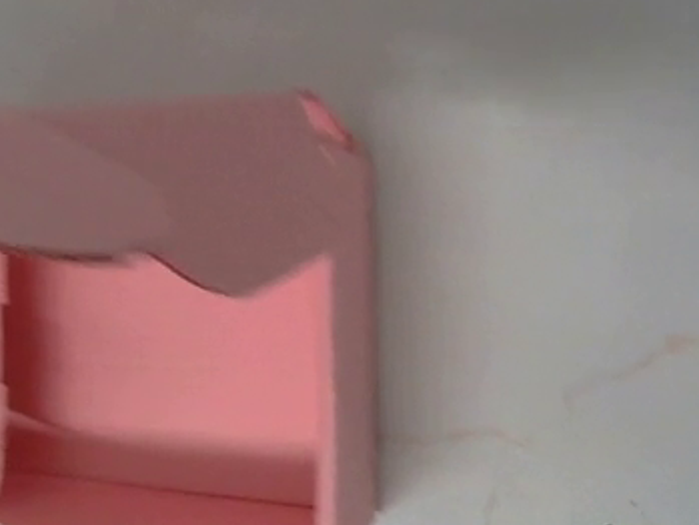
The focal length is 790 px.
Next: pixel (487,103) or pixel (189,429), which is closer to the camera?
Pixel (487,103)
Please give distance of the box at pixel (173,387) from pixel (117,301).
Roughly 35 millimeters
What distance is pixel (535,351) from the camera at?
Roughly 211 millimeters
